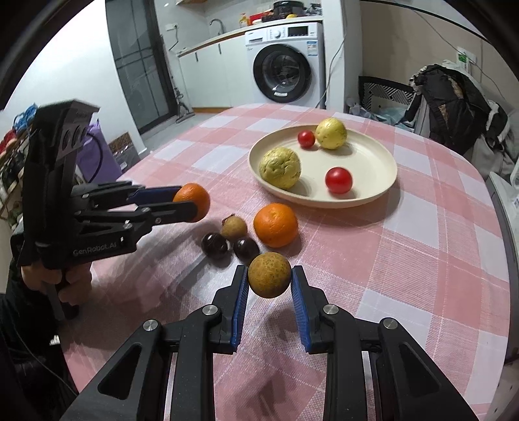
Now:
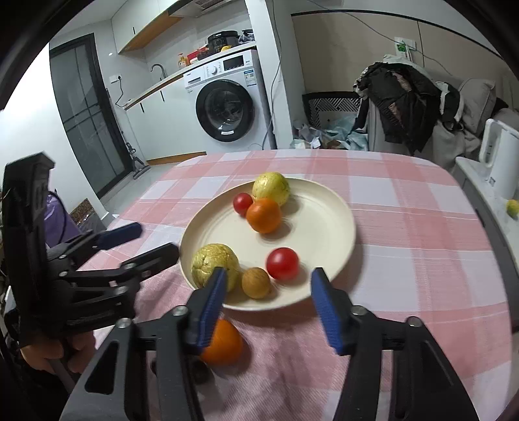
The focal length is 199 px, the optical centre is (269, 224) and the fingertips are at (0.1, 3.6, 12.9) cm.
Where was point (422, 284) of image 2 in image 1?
[442, 232]
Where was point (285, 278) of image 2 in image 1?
[338, 191]
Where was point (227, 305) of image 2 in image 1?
[293, 193]
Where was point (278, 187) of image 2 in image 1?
[339, 131]
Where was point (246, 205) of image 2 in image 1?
[308, 139]
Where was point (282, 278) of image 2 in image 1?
[336, 190]
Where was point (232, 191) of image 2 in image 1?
[296, 128]
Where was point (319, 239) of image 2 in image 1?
[366, 175]
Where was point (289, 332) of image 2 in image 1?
[335, 233]
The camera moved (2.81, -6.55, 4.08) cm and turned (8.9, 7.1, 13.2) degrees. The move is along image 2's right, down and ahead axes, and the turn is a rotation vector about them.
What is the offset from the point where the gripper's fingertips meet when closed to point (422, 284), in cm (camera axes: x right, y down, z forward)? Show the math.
In image 1: (442, 232)
Lens distortion: too large to triangulate
Depth by eye ≈ 14.4 cm
Right of the camera ≈ 14.9 cm
Down from the camera ≈ 5.9 cm
From the fingertips = (right, down, depth) - fingertips = (14.9, 5.9, 14.4) - (0.1, 3.6, 12.9) = (14.8, 2.3, 1.5) cm
If I closed now, would that point be between the fingertips? no
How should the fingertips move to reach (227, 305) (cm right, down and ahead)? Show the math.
In image 1: (293, 193)
Lens distortion: too large to triangulate
Depth by eye ≈ 14.7 cm
Right of the camera ≈ -3.3 cm
Down from the camera ≈ 6.5 cm
From the fingertips = (right, down, depth) - fingertips = (-3.3, 6.5, 14.7) - (0.1, 3.6, 12.9) = (-3.4, 2.9, 1.8) cm
If I closed now, would that point be between the fingertips? no
